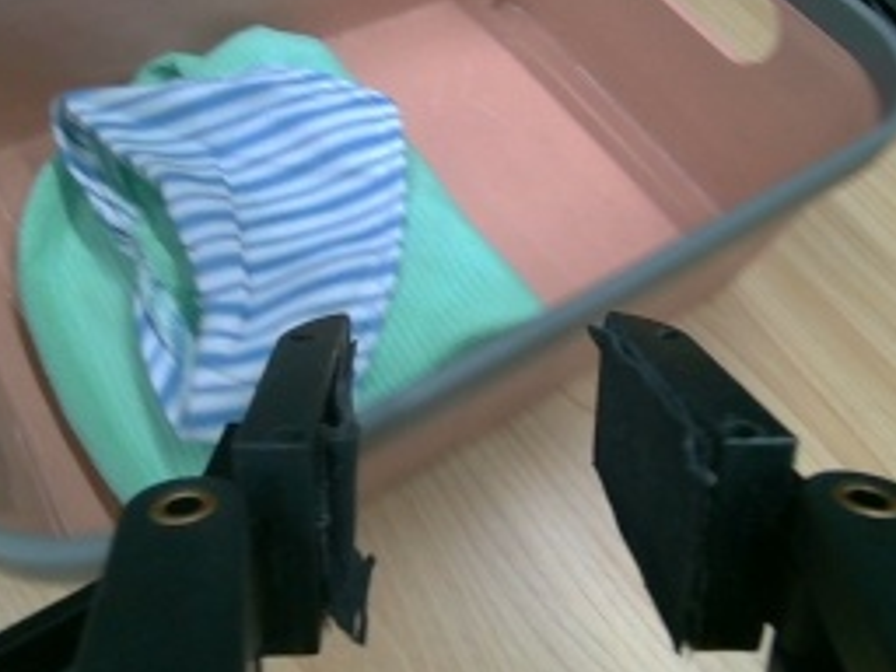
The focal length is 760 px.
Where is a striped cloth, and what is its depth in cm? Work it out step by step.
Position in the image: (267, 152)
Endpoints: (132, 270), (402, 164)
Apparent span = sqrt((402 - 132)**2 + (270 - 164)**2) = 290 px
Actual span ~ 9.1 cm
Distance = focal length * actual span / apparent span = 760 * 9.1 / 290 = 23.8 cm
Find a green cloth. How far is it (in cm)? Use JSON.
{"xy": [460, 299], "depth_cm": 23.0}
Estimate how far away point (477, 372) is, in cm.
15.3
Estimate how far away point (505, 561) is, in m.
0.221
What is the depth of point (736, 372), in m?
0.263
